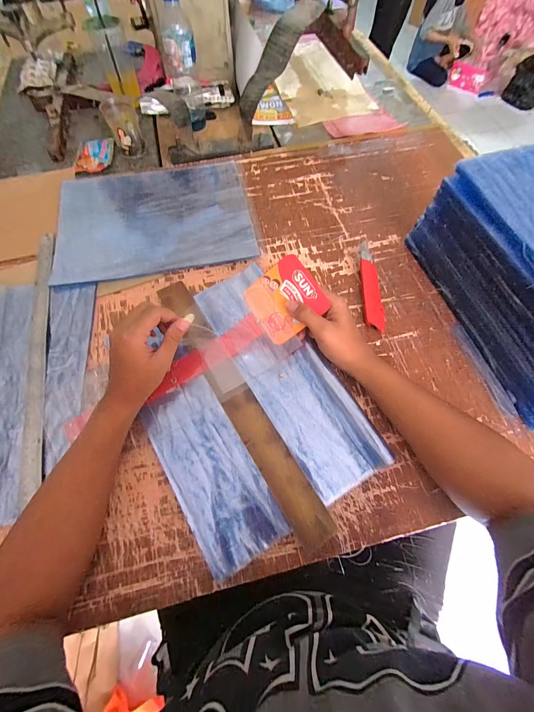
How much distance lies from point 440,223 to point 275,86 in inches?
27.54

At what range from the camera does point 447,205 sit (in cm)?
43.7

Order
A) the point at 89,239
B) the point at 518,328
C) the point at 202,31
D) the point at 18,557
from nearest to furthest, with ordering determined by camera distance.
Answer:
the point at 18,557, the point at 518,328, the point at 89,239, the point at 202,31

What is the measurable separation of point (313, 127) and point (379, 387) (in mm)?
720

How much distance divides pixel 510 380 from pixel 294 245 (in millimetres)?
408

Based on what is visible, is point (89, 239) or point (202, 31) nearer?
point (89, 239)

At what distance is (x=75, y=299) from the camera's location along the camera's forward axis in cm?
48.4

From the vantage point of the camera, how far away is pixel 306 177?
0.628 metres

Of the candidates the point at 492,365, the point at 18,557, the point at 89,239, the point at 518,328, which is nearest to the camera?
the point at 18,557

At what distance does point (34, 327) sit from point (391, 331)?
581 mm

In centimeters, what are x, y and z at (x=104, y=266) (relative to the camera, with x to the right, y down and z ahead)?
(-29.4, -16.1, 51.8)

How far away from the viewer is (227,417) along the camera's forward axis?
0.407 m

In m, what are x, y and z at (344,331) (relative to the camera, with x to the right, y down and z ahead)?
(0.104, -0.032, 0.382)

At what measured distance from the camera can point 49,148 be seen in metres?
0.646

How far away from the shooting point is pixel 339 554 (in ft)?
1.181

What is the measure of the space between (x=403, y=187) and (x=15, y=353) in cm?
79.1

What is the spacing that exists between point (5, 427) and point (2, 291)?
0.241m

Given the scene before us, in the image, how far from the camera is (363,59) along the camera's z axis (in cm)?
63.9

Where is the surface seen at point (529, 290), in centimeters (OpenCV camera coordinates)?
(32.4, -8.1, 35.4)

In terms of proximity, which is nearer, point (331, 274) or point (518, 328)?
point (518, 328)

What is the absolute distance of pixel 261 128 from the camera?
0.727m

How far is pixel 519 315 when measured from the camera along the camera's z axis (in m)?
0.377

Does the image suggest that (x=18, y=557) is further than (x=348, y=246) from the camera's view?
No
